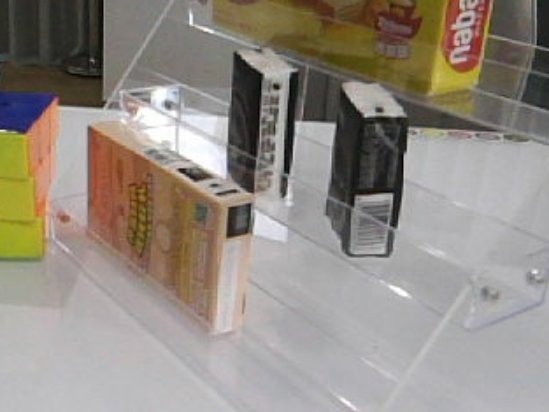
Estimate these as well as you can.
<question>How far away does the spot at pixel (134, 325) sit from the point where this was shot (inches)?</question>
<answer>19.8 inches, roughly.</answer>
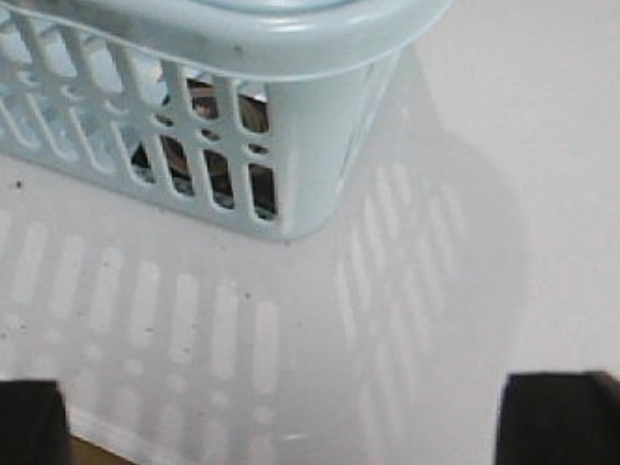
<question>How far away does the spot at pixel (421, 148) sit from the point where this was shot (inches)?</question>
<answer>17.9 inches, roughly.</answer>
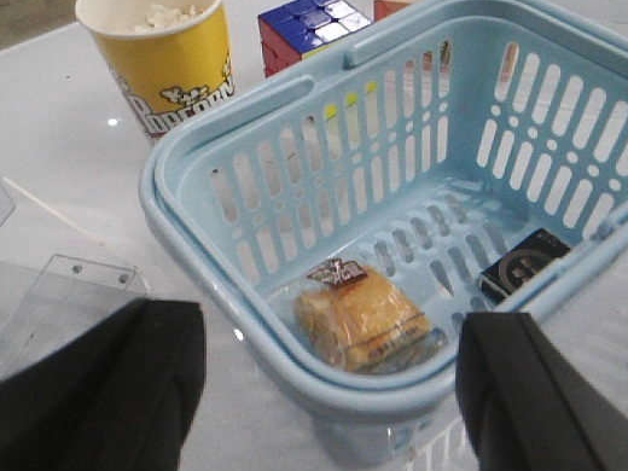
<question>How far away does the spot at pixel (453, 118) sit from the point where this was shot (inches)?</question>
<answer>20.0 inches, roughly.</answer>
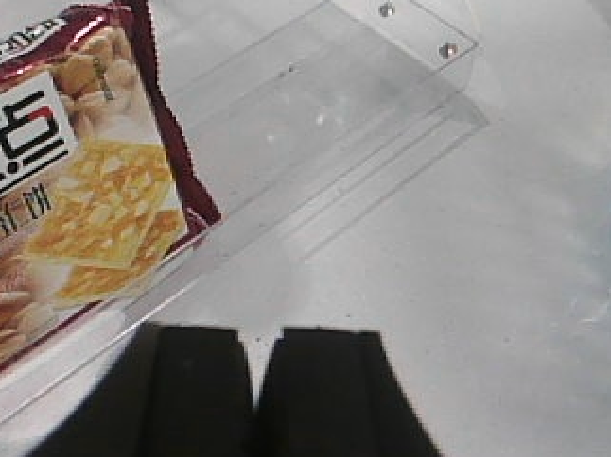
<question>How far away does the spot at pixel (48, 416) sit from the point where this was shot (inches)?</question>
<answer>14.7 inches, roughly.</answer>
